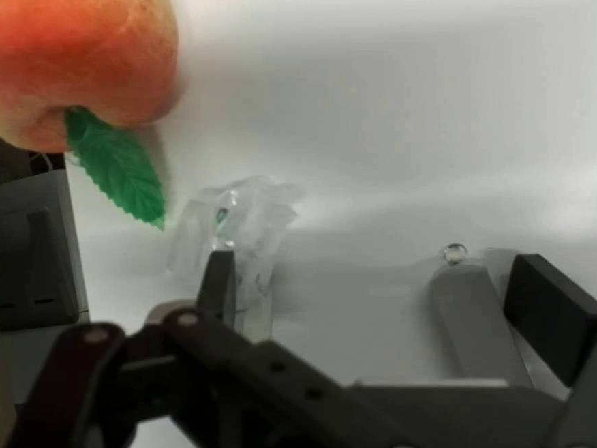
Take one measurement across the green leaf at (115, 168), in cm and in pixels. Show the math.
Actual size ≈ 2.0 cm
Endpoints: (95, 183), (143, 149)
Apparent size = √((143 - 95)² + (183 - 149)²) = 59 px
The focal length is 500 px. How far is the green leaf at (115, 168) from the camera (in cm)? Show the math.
Depth = focal length × actual size / apparent size = 500 × 2.0 / 59 = 16.9 cm
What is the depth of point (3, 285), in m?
0.890
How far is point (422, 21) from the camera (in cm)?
15.5
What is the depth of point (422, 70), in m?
0.158
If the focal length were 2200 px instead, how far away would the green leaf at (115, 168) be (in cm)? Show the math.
Depth = focal length × actual size / apparent size = 2200 × 2.0 / 59 = 74.6 cm
